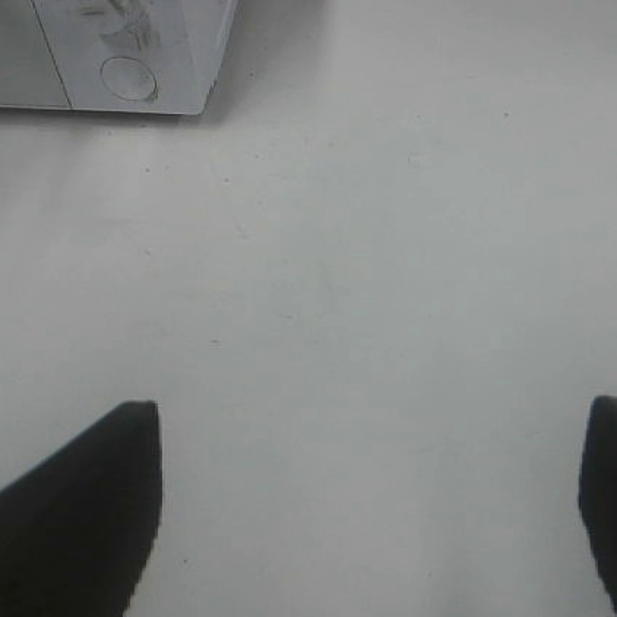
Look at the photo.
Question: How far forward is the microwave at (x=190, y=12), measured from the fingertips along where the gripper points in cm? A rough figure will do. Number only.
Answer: 40

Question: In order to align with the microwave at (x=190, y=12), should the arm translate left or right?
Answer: left

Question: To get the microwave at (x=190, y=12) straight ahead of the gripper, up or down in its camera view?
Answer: up

